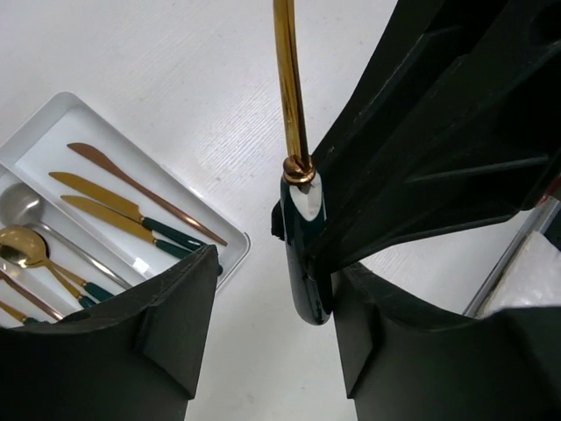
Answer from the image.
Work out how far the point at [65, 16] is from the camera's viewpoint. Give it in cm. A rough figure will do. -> 40 centimeters
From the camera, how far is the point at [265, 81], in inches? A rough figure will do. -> 17 inches
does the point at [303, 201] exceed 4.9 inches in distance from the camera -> no
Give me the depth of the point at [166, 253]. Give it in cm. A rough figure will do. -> 39 centimeters
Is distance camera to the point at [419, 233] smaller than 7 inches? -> yes
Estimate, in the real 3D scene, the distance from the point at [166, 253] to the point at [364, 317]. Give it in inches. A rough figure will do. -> 14 inches
